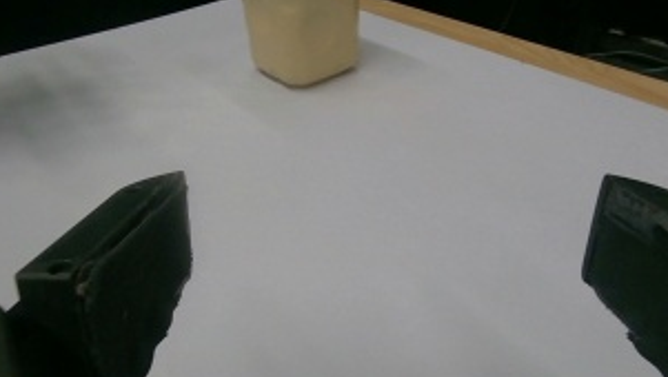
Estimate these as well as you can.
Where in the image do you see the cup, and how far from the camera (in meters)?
(300, 5), 0.376 m
